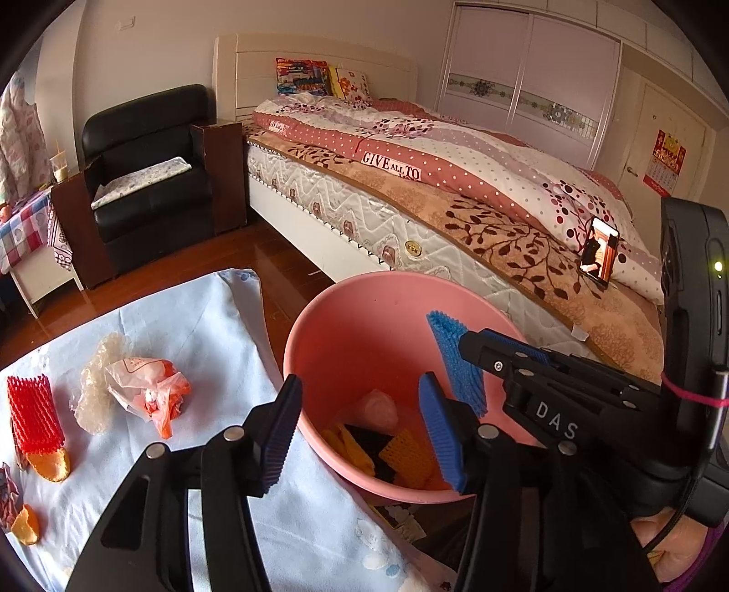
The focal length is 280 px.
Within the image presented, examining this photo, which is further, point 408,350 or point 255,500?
point 408,350

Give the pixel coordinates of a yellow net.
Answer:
(405, 451)

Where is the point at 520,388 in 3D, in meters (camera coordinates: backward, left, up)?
(-0.089, -0.058, -0.029)

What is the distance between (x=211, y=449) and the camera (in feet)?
0.22

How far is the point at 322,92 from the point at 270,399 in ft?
6.36

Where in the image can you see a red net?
[32,415]

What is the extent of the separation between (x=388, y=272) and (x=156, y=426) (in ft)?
0.85

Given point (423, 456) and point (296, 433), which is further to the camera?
point (423, 456)

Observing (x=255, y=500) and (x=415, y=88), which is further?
(x=415, y=88)

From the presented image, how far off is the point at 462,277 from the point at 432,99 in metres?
2.80

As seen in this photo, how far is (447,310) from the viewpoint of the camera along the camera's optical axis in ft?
1.01

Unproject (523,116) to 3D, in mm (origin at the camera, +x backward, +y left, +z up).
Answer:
(-1825, -1483, 1787)

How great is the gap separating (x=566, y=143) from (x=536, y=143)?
304 millimetres

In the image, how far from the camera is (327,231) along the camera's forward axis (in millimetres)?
839

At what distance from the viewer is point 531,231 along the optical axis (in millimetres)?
484

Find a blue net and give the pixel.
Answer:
(450,360)

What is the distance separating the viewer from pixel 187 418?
0.603ft

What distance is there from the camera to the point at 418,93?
2.12 metres

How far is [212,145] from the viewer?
913 mm

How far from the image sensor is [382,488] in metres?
0.14
